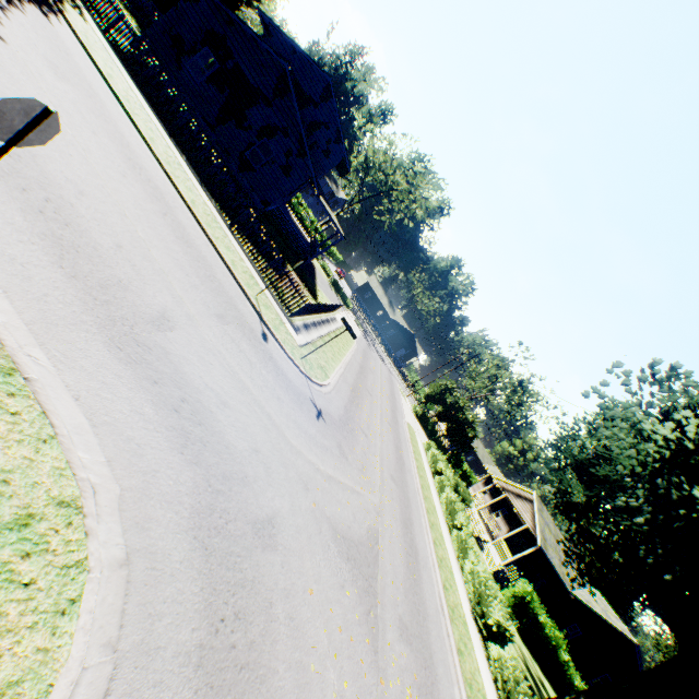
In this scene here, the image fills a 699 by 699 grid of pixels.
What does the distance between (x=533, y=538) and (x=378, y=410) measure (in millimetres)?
23927

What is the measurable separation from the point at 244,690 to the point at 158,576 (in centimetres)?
179

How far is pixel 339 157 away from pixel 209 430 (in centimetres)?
3012

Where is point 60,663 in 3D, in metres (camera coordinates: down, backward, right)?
(2.63, -2.92, -2.42)

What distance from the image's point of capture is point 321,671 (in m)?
5.63

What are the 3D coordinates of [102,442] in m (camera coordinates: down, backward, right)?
(1.19, -4.46, -3.16)

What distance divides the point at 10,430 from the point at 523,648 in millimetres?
30211

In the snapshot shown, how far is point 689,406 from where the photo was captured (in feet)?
43.9

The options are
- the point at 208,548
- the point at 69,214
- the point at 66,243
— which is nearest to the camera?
the point at 208,548

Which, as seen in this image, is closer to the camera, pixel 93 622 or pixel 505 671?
pixel 93 622

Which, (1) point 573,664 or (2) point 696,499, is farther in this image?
(1) point 573,664

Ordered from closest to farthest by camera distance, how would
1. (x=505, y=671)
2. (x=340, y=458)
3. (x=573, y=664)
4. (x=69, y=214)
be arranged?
(x=69, y=214)
(x=340, y=458)
(x=505, y=671)
(x=573, y=664)

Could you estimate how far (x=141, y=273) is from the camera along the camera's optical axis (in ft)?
24.5

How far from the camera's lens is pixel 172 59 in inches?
745

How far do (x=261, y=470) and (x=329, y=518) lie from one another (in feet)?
8.66

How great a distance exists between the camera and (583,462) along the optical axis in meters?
20.3

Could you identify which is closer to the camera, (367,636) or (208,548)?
(208,548)

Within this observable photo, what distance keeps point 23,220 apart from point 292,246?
91.2 ft

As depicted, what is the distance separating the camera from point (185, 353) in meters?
7.26

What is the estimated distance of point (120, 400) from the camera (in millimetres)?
5113

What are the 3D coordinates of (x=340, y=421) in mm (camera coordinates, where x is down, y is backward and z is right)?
(2950, -14414, -383)

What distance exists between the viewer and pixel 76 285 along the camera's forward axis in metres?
5.64

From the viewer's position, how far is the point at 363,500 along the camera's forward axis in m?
11.6
